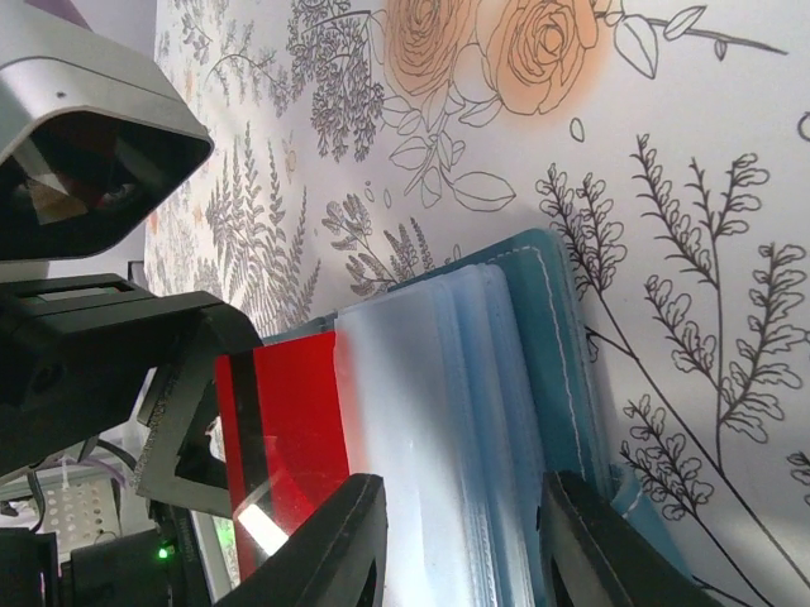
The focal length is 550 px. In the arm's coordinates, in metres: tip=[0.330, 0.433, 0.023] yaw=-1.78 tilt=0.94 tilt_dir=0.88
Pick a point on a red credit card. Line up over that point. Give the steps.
Red credit card: at (285, 445)
Where the gripper would land: (485, 496)
Offset right in the picture ≈ -0.063 m
Offset up in the picture ≈ -0.004 m
Picture right, in the arm's axes = (cos(yaw), sin(yaw)) = (cos(-1.78), sin(-1.78)) = (-0.208, -0.978)
Picture up, in the arm's axes = (-sin(yaw), cos(yaw)) = (0.978, -0.208)
Move = offset right × picture right + offset up × picture up = -0.063 × (-0.208, -0.978) + (-0.004) × (0.978, -0.208) = (0.009, 0.062) m
Target = tip + move = (0.330, 0.433) + (0.009, 0.062) = (0.339, 0.495) m
Length of the move = √(0.009² + 0.062²) = 0.063 m
Lined up before the move (within 0.02 m)? 0.063 ≥ 0.02, so no
